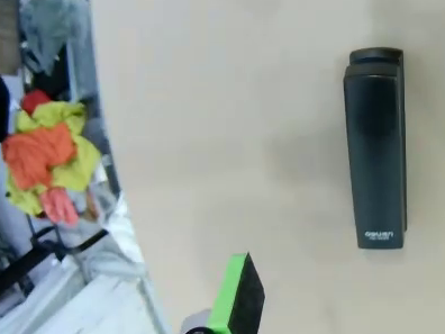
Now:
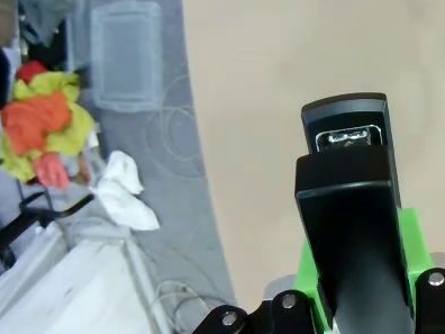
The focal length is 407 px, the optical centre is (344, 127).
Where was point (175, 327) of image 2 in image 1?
out of view
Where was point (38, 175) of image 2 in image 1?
[46, 211]
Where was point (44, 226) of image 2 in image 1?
[60, 259]
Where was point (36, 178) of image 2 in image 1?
[44, 213]
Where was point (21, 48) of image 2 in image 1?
[24, 77]
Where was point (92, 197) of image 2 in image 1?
[105, 232]
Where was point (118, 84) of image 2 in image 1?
hidden
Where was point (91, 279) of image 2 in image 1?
[103, 320]
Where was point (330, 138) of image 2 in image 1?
moved
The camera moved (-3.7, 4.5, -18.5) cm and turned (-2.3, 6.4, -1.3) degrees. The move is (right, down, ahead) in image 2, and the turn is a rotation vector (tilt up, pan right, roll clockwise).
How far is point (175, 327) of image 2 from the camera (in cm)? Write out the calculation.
Same point in image 1: out of view, so can't triangulate
Estimated depth ≈ 165.4 cm
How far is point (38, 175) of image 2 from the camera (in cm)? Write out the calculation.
Same point in image 1: (46, 211)
Lens distortion: too large to triangulate
Estimated depth ≈ 123.2 cm
